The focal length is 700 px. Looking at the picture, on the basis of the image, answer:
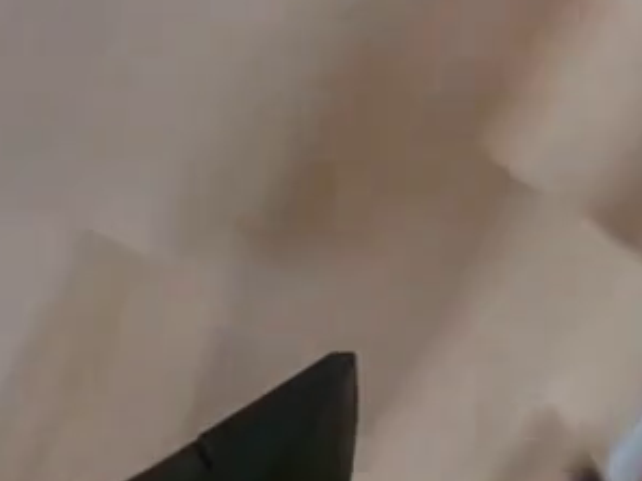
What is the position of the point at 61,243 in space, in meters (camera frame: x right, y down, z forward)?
(-0.045, 0.001, 0.133)

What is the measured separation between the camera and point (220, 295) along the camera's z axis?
0.14 m

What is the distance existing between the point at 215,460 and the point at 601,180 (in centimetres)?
9.5

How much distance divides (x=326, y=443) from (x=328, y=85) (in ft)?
0.21

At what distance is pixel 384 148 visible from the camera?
0.424 feet

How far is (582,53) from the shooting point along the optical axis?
0.12m

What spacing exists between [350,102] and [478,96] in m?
0.02

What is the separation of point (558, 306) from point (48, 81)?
0.10m

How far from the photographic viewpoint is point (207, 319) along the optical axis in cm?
13.8

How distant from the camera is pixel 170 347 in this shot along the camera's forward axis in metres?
0.14

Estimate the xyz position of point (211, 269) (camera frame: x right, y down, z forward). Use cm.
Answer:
(-2.0, 0.6, 13.5)

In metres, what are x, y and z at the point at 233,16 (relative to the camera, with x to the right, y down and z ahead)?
(-0.014, -0.037, 0.122)

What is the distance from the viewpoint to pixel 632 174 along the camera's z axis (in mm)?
133

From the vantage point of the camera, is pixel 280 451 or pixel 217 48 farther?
pixel 217 48

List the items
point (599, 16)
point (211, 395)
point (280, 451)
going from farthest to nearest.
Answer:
point (211, 395) > point (599, 16) > point (280, 451)

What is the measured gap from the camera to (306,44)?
0.405 feet

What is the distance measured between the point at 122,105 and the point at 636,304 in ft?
0.35

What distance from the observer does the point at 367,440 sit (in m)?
0.15

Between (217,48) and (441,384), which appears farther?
(441,384)

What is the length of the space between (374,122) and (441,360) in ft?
0.17

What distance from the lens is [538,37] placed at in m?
0.12

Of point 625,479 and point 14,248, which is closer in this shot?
point 14,248

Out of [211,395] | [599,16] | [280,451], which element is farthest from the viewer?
[211,395]
